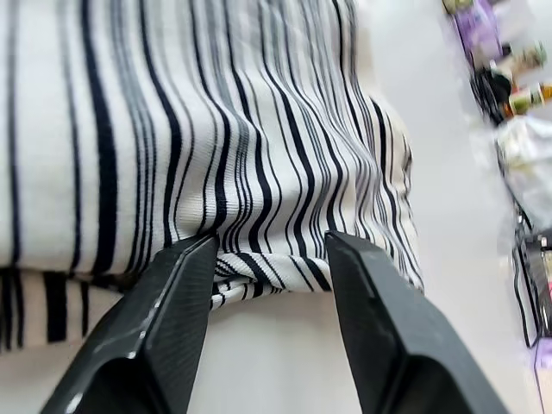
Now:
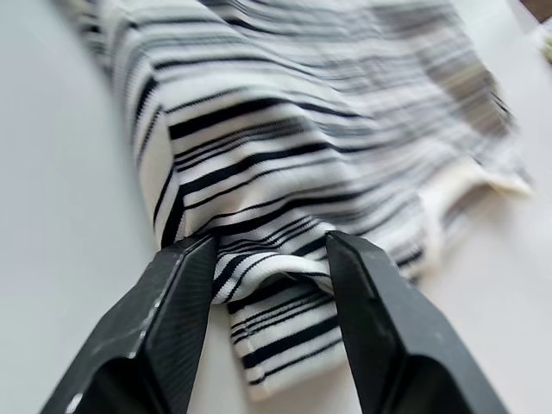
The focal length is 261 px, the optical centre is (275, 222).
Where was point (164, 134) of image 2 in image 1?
moved
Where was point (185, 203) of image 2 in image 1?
moved
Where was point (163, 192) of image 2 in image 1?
moved
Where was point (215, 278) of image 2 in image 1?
on the gripper
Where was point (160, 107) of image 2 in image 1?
moved
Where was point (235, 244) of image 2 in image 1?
moved
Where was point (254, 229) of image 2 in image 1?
moved
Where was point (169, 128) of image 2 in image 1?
moved
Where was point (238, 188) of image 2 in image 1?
moved
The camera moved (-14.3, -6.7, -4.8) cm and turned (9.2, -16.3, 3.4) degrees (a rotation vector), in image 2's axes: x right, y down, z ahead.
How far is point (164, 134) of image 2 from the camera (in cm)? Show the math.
In image 1: it moved, so can't triangulate
Depth ≈ 8.5 cm
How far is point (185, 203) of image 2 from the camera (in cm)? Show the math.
In image 1: it moved, so can't triangulate
Depth ≈ 8.8 cm
